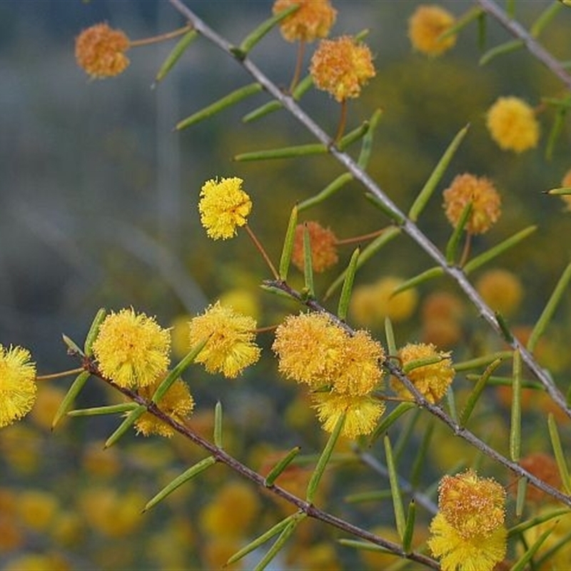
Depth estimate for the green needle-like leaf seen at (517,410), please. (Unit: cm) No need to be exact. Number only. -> 21
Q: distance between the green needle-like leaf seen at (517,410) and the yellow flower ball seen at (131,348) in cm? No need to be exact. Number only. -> 5
